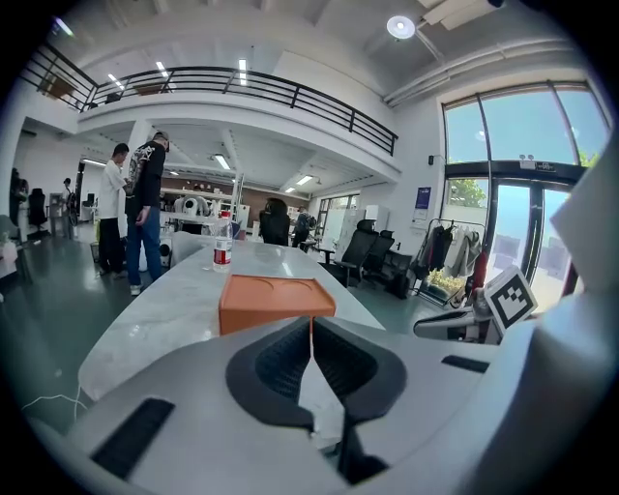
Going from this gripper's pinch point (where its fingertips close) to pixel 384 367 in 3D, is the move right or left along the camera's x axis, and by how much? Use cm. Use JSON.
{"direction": "right", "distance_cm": 2.3}

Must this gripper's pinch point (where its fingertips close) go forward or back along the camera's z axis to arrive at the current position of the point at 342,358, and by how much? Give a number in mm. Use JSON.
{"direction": "back", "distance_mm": 38}

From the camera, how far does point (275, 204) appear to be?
1464 millimetres

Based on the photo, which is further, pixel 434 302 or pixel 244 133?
pixel 244 133

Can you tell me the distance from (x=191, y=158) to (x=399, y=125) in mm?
6148

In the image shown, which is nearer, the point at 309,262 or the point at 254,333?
the point at 254,333

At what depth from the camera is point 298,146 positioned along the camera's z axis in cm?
290.3

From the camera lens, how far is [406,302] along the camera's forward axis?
2165mm

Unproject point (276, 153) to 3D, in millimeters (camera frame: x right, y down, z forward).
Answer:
(-846, -2422, 3335)

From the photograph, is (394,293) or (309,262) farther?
(394,293)

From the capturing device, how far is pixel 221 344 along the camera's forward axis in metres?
0.062

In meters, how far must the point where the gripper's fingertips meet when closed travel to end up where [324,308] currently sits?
0.213

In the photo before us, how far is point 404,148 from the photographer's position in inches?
107.63

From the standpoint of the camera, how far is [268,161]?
3907 millimetres

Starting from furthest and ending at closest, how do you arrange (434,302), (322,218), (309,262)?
(322,218) → (434,302) → (309,262)

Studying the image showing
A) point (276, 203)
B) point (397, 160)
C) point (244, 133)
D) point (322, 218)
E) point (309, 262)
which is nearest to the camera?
point (309, 262)

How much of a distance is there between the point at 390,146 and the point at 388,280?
3241 mm

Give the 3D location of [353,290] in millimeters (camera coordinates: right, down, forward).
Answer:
(750, 734, 2359)

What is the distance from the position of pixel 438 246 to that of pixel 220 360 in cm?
284.8

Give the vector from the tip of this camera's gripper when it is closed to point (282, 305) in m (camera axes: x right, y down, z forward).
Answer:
(-0.062, 0.066, 0.177)

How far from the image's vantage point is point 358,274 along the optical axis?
1565mm

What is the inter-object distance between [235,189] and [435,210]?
3525 mm

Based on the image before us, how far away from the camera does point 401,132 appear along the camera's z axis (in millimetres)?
2753

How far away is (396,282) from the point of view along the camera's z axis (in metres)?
2.454

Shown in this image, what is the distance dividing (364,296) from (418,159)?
308.4 cm

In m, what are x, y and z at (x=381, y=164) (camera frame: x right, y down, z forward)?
(1.588, -1.812, 2.770)

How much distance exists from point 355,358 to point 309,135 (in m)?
2.941
